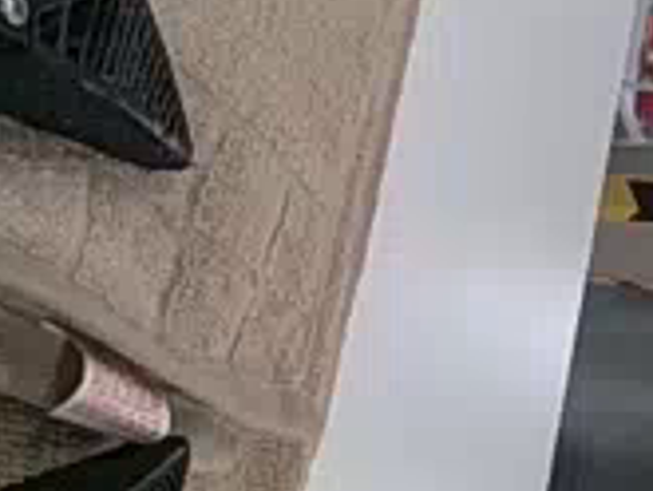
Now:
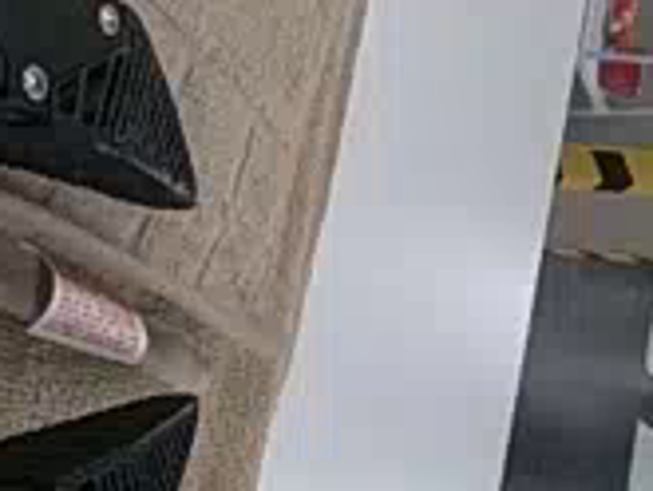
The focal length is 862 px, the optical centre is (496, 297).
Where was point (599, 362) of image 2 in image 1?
[632, 391]
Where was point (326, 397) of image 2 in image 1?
[364, 459]
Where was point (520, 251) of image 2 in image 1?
[561, 296]
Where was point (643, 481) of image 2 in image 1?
out of view
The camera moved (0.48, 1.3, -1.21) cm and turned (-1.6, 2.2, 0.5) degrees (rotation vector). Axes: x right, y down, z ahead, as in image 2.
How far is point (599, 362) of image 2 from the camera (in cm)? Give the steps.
Same point in image 1: (632, 391)
Lens distortion: small
With the camera's turn undone = (632, 391) rotated by (1.6, -2.2, -0.5) degrees = (599, 365)
Shift in y = 365 - 362 = 3 px, too small to triangulate
Depth by eye ~ 516.5 cm
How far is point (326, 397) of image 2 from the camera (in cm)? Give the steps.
Same point in image 1: (364, 459)
Lens distortion: small
With the camera's turn undone = (364, 459) rotated by (1.6, -2.2, -0.5) degrees = (332, 436)
Shift in y = 436 - 397 = 39 px
Pixels from centre = 436 - 297 = 139 px
Depth = (focal length * move down - pixels from centre * move ahead) / shift = (862 * 1.3 - 139 * (-1.21)) / 39 = (1120.6 - (-168.19)) / 39 = 1288.79 / 39 = 33.0 cm
